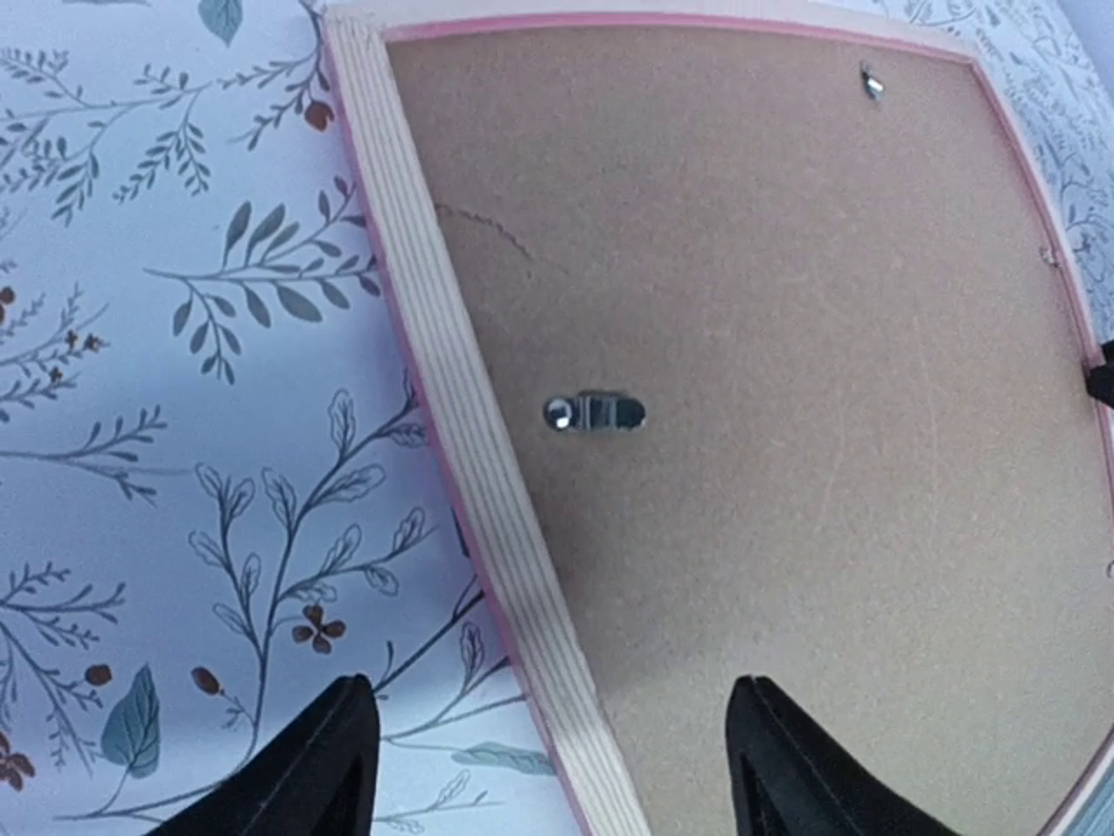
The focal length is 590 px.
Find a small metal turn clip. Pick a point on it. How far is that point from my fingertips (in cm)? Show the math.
Where the fingertips would meet: pixel (553, 710), depth ≈ 9.4 cm
Small metal turn clip: pixel (589, 410), depth ≈ 14.5 cm
Ahead = object depth − fingertip depth = 14.5 − 9.4 = 5.1 cm
Right of the fingertips ≈ 0.9 cm
Down from the fingertips ≈ -5.2 cm
Total distance = √(ahead² + right² + down²) = √(5.1² + 0.9² + (-5.2)²) = 7.3 cm
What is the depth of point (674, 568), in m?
0.147
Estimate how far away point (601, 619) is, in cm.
14.0
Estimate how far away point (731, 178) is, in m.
0.171
